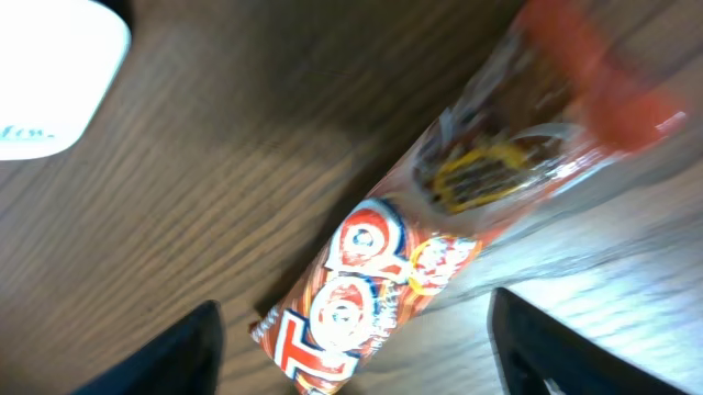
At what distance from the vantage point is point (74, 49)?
0.14 metres

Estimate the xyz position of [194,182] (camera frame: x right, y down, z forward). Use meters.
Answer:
(-0.071, -0.006, 0.166)

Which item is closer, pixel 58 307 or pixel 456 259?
pixel 456 259

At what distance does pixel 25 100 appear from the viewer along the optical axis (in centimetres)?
14.0

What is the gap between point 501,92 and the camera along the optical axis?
0.10 m

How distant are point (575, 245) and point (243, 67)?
14.0 cm

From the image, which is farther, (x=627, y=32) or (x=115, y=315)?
(x=115, y=315)

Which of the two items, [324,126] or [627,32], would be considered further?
[324,126]

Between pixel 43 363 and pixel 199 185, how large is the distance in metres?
0.21

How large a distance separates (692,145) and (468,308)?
8.9 centimetres

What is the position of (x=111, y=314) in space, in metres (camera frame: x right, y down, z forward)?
(-0.142, 0.071, 0.212)

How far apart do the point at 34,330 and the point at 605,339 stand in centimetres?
33.2

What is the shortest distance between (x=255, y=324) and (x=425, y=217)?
4.33 inches

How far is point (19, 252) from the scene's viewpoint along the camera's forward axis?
0.734 ft

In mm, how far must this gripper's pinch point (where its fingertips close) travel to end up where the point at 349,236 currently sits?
36

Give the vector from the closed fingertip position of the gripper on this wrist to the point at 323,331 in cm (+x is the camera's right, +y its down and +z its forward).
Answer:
(-0.9, 1.7, 4.0)

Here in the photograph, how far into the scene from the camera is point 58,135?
0.17 meters

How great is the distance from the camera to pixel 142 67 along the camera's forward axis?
0.16 metres

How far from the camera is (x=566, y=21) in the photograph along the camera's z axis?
0.332 ft

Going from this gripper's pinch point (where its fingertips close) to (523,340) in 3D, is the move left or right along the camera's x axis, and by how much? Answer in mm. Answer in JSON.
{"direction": "right", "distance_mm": 40}

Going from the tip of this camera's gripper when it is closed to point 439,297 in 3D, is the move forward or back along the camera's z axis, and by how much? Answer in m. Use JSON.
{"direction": "forward", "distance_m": 0.049}

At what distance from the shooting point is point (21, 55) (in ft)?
0.41

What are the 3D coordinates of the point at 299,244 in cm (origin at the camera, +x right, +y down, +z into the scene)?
(-2.2, 2.1, 15.7)

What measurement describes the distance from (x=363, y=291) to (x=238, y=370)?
0.360ft

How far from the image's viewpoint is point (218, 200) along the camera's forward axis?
164 mm

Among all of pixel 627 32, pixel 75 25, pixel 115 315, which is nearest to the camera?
pixel 627 32

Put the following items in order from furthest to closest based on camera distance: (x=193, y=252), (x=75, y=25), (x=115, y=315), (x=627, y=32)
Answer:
(x=115, y=315)
(x=193, y=252)
(x=75, y=25)
(x=627, y=32)
